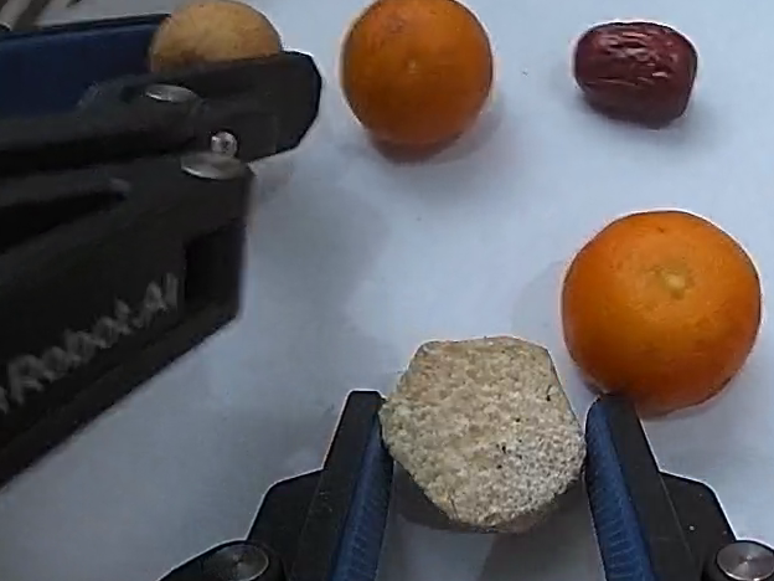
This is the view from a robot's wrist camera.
<question>Relative to the pale rough chunk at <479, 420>, is the orange at <658, 303> on the left or the right in the image?</question>
<answer>right</answer>
<question>Is the pale rough chunk too wide for the fingers, given they open to 6 centimeters? True or false?</question>
<answer>false</answer>
<question>From this view, does the orange at <658, 303> appear wider than 5 centimeters? True or false?</question>
<answer>false</answer>
<question>As the frame is displayed, does the orange at <658, 303> sit down or up from the pale rough chunk?</question>
<answer>up</answer>
